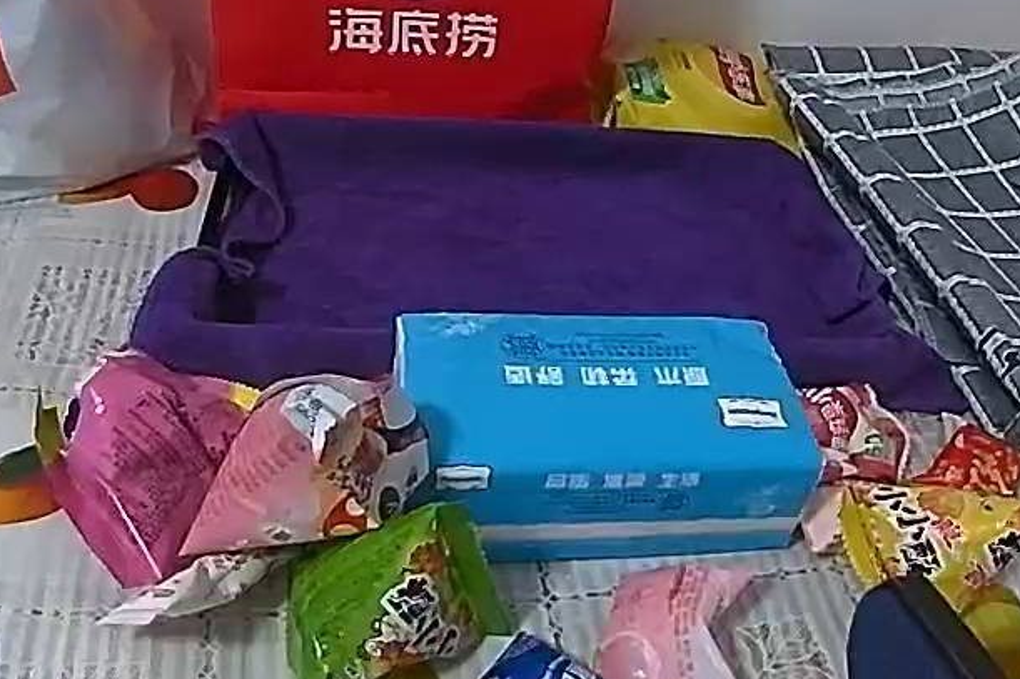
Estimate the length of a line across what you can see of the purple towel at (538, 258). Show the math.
Actual size: about 34.0 cm
Edges: (194, 245), (877, 272)
Apparent size = sqrt((877 - 194)^2 + (272 - 245)^2) = 684 px
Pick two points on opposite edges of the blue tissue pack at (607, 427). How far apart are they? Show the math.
Actual size: about 9.3 cm
Edges: (607, 316), (607, 556)
Apparent size = 556 - 316 = 240 px
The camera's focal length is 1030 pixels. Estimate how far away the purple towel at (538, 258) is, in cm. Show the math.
Distance from the camera = focal length * actual size / apparent size = 1030 * 34.0 / 684 = 51.2 cm
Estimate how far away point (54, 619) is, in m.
0.341
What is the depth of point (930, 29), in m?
0.717
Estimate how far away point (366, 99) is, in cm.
59.2
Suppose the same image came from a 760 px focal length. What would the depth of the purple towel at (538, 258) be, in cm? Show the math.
Distance from the camera = focal length * actual size / apparent size = 760 * 34.0 / 684 = 37.8 cm
